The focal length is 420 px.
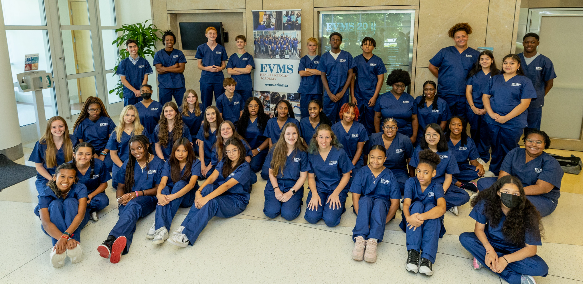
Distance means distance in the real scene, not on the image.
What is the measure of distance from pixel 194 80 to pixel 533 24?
4.72 meters

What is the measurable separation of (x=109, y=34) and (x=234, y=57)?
9.51 feet

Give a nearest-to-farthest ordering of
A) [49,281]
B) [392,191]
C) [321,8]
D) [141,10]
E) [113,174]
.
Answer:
[49,281], [392,191], [113,174], [321,8], [141,10]

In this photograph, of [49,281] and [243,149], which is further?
[243,149]

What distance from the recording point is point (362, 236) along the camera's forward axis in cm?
296

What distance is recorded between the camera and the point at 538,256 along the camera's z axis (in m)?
2.56

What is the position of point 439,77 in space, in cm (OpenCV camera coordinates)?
(175, -76, 498)

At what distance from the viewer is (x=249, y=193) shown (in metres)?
3.85

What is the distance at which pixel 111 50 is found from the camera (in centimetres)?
738

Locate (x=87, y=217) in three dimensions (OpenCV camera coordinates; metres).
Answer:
(-1.58, 0.59, 3.27)

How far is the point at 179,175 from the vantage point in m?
3.59

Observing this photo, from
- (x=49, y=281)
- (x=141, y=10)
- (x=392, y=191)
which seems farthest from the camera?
(x=141, y=10)

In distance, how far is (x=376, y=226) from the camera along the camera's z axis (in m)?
2.98

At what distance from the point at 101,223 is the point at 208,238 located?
0.97 m

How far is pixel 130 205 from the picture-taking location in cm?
324

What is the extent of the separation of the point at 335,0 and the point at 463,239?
148 inches

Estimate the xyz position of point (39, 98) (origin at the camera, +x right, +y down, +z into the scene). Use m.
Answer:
(-3.25, -0.57, 5.43)

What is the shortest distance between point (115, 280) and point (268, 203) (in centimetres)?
133

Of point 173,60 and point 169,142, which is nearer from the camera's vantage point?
point 169,142

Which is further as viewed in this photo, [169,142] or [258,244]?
[169,142]

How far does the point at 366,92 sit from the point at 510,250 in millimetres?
2916

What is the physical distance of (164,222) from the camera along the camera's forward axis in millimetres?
3221

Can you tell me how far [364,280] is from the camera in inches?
103
